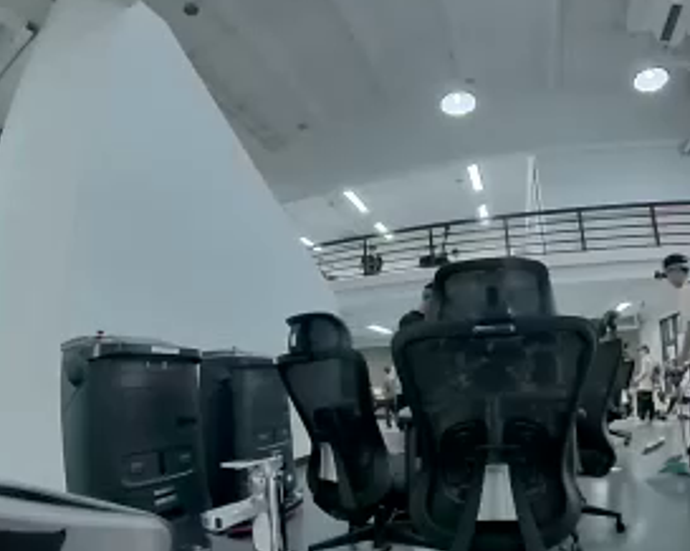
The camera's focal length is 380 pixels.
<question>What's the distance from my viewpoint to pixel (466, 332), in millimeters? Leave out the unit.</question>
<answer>852</answer>
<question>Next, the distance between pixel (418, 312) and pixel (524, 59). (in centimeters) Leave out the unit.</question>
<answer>439</answer>
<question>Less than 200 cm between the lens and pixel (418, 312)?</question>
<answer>nope</answer>
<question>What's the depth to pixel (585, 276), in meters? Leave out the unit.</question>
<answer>4.98</answer>
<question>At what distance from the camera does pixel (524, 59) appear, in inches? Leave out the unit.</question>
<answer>195</answer>
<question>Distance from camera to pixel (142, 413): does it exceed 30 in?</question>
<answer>yep</answer>
